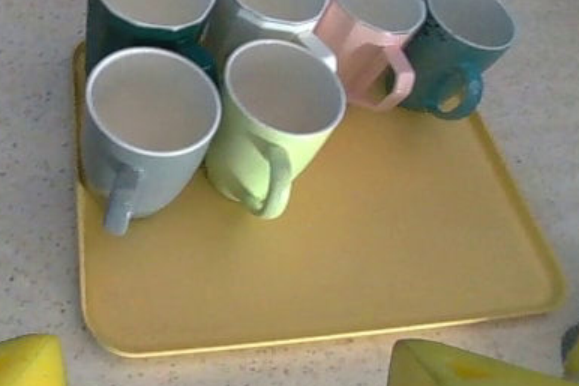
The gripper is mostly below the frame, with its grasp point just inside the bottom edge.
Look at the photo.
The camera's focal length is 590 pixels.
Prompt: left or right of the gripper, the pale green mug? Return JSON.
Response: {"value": "right"}

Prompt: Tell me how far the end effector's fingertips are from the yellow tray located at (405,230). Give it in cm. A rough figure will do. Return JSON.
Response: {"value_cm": 40}

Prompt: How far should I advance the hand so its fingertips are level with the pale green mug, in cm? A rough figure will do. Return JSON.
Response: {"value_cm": 30}

